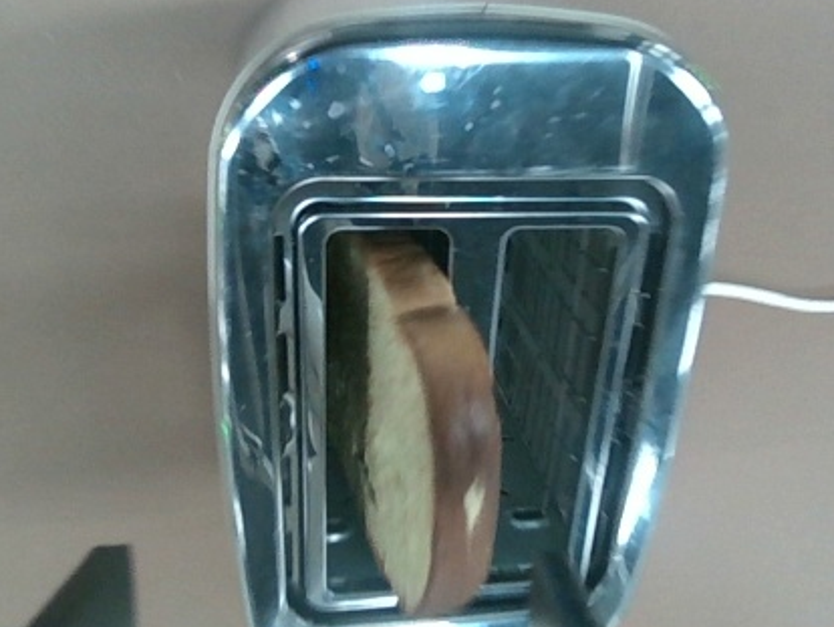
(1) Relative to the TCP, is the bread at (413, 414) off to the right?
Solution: yes
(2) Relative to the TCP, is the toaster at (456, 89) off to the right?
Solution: yes
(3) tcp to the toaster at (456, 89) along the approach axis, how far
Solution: 0.06 m
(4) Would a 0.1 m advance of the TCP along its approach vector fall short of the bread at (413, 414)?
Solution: no
